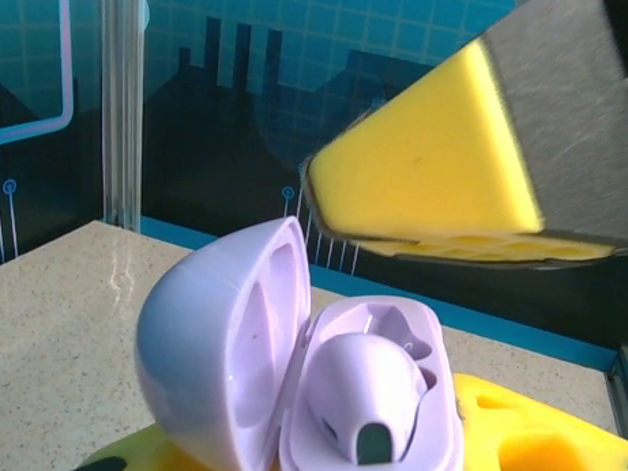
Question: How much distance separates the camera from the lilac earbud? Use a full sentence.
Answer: The estimated depth of the lilac earbud from the camera is 5.4 cm.

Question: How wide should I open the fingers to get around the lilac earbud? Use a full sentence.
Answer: From the image, the width of the lilac earbud is estimated at 1.4 cm.

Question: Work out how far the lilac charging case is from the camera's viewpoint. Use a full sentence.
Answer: In camera coordinates, the lilac charging case has a depth of 5.1 cm.

